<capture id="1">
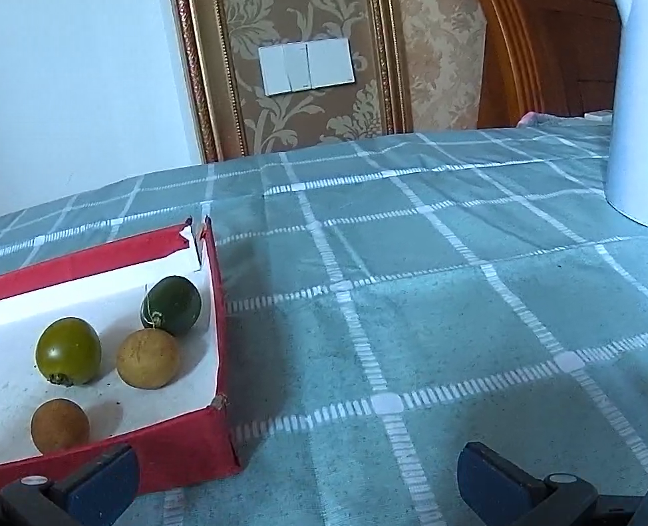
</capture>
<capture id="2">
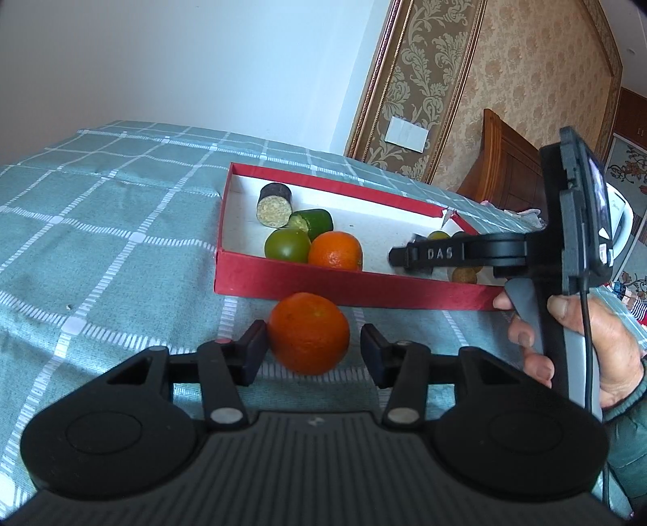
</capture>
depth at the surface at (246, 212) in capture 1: 16.9 inches.
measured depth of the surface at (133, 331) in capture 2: 5.5 inches.
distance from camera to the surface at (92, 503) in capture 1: 3.6 inches.
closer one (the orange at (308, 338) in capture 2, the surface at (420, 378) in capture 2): The surface at (420, 378) in capture 2.
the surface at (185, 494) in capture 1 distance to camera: 6.5 inches.
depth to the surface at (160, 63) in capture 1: 32.2 inches.
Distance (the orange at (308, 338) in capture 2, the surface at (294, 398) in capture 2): 1.4 inches.
